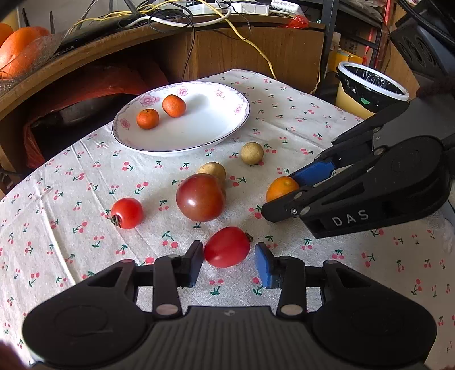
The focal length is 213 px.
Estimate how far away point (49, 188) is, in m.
0.202
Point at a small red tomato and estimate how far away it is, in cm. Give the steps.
Position in the image: (227, 246)
Edges: (211, 264), (243, 231)
Apparent span = sqrt((243 - 211)**2 + (264 - 231)**2) = 46 px
Real span ~ 3.3 cm
Depth = focal length * real span / apparent span = 213 * 3.3 / 46 = 15.3 cm
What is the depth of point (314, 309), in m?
0.132
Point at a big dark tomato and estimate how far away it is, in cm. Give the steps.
Position in the image: (200, 197)
Edges: (189, 176), (211, 220)
Apparent span = sqrt((211 - 189)**2 + (220 - 176)**2) = 49 px
Real span ~ 3.9 cm
Depth = focal length * real span / apparent span = 213 * 3.9 / 49 = 17.0 cm
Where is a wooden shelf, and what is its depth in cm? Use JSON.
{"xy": [119, 37], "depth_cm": 22.2}
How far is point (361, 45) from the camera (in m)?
0.781
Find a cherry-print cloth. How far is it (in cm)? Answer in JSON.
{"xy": [298, 119], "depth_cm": 29.1}
